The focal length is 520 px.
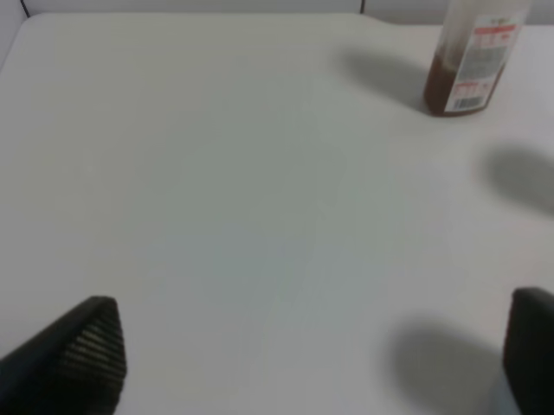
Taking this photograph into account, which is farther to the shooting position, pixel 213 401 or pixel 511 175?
pixel 511 175

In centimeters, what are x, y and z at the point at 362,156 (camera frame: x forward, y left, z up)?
(46.1, -7.0, 4.7)

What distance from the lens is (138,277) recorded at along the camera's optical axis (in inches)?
14.81

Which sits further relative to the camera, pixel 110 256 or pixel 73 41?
pixel 73 41

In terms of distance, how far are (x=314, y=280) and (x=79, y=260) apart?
0.171 meters

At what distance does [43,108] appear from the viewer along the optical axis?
1.592 feet

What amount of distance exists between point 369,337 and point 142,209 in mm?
199

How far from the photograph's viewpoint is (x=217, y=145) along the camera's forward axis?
18.25 inches

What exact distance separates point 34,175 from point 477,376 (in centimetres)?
36.6

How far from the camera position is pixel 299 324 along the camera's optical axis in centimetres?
35.7

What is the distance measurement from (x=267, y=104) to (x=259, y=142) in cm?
5.3

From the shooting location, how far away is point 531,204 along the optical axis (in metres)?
0.433

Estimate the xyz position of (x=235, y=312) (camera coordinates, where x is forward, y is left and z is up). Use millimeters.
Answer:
(361, 32, -71)

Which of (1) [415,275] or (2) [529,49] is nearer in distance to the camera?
(1) [415,275]

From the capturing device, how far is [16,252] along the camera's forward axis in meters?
0.386

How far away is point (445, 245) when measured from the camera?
0.403 meters

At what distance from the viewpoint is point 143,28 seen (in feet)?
1.888

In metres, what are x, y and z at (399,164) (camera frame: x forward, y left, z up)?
(0.457, -0.102, 0.039)

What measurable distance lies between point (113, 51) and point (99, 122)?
0.109 meters

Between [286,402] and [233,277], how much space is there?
0.097 m

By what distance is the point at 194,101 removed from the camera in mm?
500
